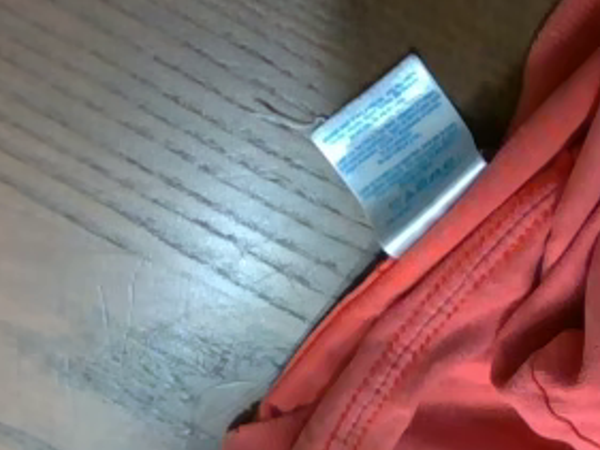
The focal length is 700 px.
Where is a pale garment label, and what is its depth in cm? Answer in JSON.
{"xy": [400, 148], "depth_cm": 16.9}
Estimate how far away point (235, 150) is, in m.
0.171
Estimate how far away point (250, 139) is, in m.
0.170
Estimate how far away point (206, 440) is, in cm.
20.6
